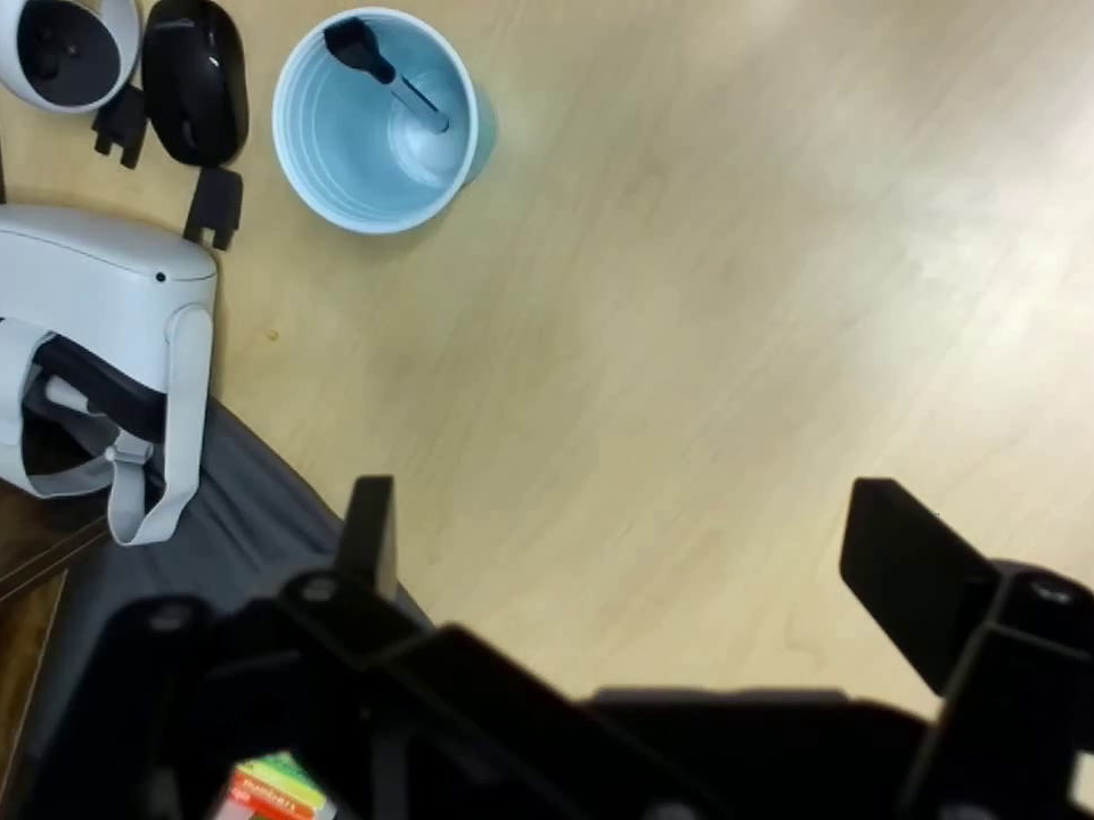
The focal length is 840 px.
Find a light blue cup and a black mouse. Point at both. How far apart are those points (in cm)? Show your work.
Light blue cup: at (375, 172), depth ≈ 45.5 cm
Black mouse: at (193, 60), depth ≈ 47.8 cm
Offset across the image ≈ 12.8 cm
Depth offset = 47.8 - 45.5 = 2.3 cm
Distance = √(offset across the image² + depth offset²) = √(12.8² + 2.3²) = 13.0 cm
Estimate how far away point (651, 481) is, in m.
0.510
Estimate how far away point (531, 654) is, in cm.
56.1
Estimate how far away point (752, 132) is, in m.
0.442
